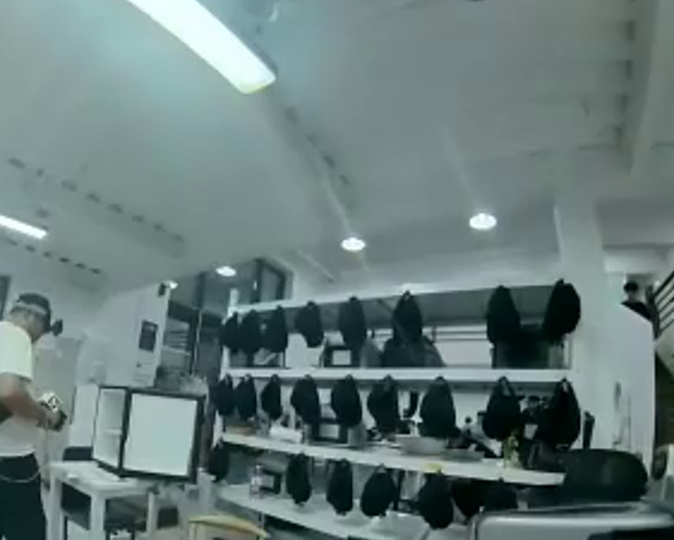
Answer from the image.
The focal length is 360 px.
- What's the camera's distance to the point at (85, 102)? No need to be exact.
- 1.9 m.
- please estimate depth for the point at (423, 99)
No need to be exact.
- 2.0 m.
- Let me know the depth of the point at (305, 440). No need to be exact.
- 1.9 m.
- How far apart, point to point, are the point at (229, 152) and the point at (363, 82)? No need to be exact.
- 1.0 m.
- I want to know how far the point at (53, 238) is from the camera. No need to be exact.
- 3.5 m.
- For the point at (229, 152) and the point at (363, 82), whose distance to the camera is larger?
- The point at (229, 152).
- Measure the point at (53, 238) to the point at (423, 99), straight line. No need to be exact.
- 3.9 m.
